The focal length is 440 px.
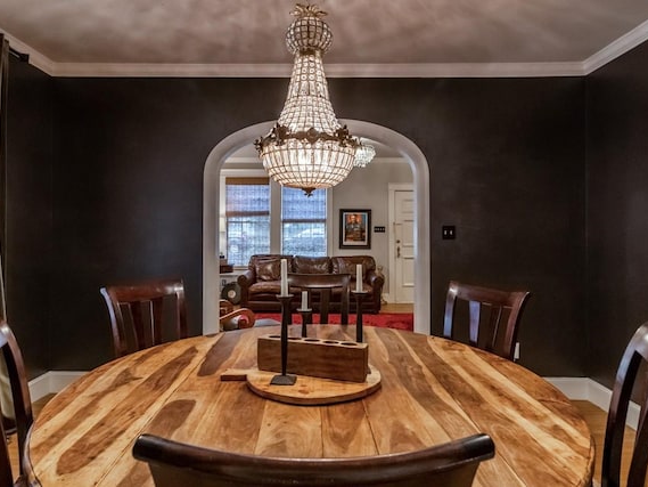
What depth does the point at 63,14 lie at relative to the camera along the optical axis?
101 inches

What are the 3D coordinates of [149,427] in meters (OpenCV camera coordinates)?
(-0.41, 0.43, 1.02)

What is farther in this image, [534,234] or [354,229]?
[354,229]

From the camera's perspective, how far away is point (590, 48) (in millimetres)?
3065

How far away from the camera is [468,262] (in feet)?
11.1

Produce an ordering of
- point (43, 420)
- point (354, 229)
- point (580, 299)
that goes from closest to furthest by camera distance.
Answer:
point (43, 420) < point (580, 299) < point (354, 229)

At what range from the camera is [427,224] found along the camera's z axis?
11.1ft

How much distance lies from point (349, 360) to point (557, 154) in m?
2.87

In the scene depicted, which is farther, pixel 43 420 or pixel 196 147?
pixel 196 147

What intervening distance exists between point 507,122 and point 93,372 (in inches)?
127

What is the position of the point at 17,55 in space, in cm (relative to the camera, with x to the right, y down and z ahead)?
(-201, -123, 284)

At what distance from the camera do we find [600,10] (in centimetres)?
255

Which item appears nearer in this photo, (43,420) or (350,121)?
(43,420)

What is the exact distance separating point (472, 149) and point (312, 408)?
9.19ft

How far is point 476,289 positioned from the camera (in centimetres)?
204

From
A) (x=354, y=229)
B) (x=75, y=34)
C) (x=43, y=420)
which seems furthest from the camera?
(x=354, y=229)

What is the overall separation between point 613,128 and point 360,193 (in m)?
4.99

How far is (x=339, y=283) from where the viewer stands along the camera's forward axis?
234cm

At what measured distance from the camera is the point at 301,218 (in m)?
7.97

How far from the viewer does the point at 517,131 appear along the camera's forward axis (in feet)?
11.1

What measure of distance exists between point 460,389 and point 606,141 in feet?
8.93

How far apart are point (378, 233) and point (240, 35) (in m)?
5.43

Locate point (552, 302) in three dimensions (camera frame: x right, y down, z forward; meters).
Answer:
(1.75, 0.45, 3.38)
